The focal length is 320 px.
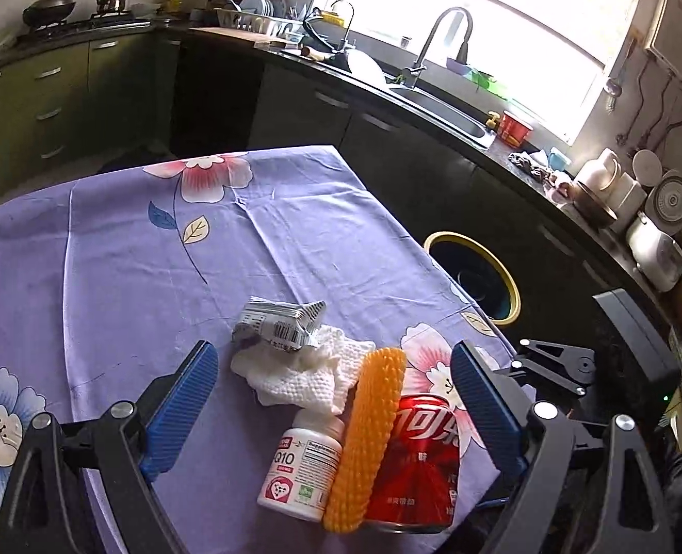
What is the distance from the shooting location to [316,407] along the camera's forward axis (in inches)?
8.53

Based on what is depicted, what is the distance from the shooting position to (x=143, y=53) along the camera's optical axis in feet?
3.636

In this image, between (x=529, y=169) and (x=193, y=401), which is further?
(x=529, y=169)

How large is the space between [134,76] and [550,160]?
2.018 meters

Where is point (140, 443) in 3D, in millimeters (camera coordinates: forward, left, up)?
(65, 54, -46)

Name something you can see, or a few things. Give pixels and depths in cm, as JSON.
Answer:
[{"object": "white pill bottle", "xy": [303, 465], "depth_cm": 18.5}, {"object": "purple floral cloth", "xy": [104, 259], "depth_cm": 27.4}, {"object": "silver wrapper", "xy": [279, 326], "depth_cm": 25.3}, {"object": "sink", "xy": [439, 99], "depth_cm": 111.3}]

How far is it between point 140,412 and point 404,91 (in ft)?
4.166

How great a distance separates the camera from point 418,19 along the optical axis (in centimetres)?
108.6

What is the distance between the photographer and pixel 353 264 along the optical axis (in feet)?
1.317

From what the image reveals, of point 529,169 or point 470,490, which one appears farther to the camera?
point 529,169

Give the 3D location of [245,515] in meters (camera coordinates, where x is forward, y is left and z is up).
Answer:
(0.179, 0.069, -0.179)

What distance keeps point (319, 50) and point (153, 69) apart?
979mm

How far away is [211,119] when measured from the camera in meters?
1.203

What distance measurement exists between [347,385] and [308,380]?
32 millimetres

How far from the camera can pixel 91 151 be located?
123.8cm

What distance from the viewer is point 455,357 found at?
0.111m

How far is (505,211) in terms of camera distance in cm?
79.1

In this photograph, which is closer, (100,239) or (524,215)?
(100,239)
